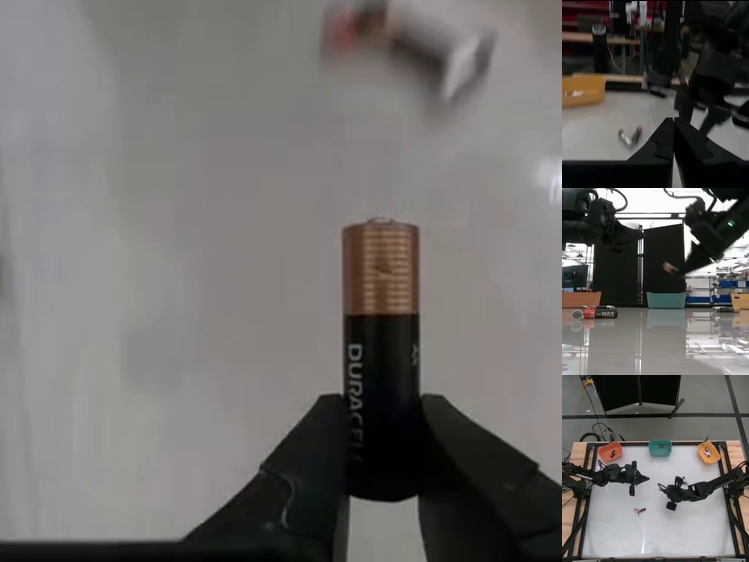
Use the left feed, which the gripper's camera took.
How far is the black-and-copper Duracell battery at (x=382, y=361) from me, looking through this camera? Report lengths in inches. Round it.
4 in.
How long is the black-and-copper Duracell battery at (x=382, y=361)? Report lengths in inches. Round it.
close to 2 in
